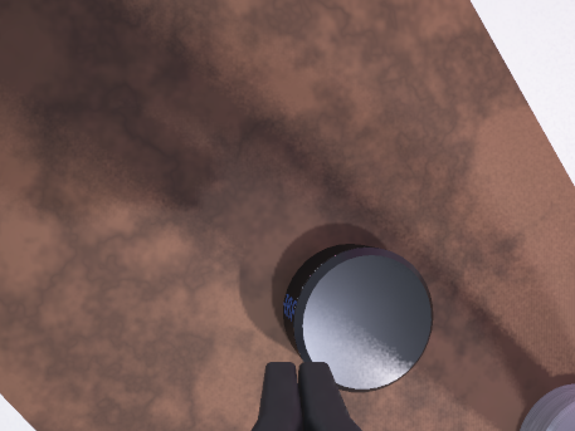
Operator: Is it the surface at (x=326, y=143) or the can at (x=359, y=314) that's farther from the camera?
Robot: the surface at (x=326, y=143)
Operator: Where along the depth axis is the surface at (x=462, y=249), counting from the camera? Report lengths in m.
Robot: 0.269 metres
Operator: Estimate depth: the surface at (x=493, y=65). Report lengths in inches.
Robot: 10.8 inches
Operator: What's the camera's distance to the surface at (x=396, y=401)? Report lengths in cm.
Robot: 25.8 centimetres
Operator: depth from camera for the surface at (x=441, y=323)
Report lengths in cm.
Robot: 26.6 centimetres
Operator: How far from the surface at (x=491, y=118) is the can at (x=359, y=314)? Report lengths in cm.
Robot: 16.4 centimetres
